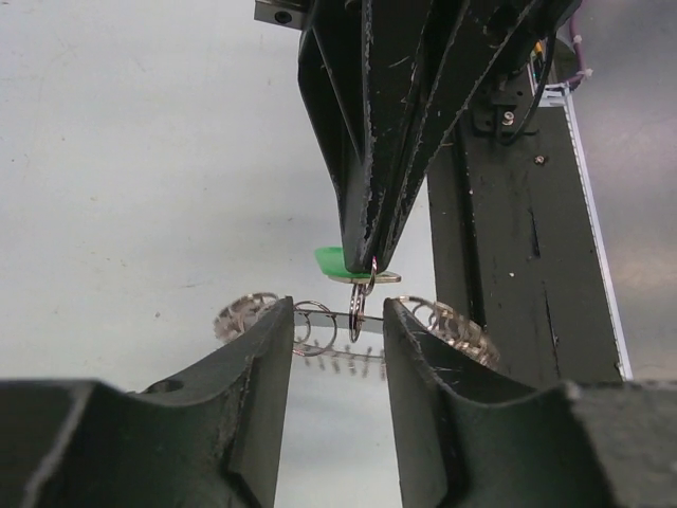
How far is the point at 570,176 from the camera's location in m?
0.422

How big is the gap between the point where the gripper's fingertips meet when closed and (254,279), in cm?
23.7

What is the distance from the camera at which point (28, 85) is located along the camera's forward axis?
42.9 cm

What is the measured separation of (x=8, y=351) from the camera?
1.132 feet

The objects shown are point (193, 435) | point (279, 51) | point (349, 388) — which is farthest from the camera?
point (279, 51)

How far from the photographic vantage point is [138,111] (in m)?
0.425

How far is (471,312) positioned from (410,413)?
0.308 meters

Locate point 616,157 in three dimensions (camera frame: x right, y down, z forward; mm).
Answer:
(290, -106, 433)

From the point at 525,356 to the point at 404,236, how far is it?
5.96 inches

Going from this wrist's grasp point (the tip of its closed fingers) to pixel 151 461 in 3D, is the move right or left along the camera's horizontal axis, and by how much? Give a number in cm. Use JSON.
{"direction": "left", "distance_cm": 2.0}

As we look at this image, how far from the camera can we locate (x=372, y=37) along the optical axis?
3.90 inches

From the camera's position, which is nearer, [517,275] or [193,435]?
[193,435]

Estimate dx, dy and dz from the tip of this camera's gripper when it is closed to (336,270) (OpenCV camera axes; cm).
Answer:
(0.0, -1.3, 0.3)

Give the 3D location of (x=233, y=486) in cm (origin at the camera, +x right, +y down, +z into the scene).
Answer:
(-1.9, 4.0, 7.2)

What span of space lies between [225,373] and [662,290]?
1.475ft

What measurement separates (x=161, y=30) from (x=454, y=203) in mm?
378

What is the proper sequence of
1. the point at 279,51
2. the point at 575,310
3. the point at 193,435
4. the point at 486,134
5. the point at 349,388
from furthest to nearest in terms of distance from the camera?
the point at 279,51 → the point at 486,134 → the point at 575,310 → the point at 349,388 → the point at 193,435

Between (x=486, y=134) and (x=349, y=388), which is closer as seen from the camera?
(x=349, y=388)

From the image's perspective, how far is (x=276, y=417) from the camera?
0.356ft

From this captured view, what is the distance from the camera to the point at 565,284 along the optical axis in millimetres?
384

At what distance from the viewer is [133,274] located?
370 millimetres

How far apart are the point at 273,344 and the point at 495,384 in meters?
0.054

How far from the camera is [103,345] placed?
350 millimetres

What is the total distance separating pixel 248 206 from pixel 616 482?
0.388 metres

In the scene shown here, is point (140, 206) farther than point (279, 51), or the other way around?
point (279, 51)

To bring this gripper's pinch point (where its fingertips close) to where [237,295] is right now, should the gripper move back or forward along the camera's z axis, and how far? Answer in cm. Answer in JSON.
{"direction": "forward", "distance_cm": 21.9}

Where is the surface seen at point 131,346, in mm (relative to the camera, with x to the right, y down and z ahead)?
(-180, 76, 350)
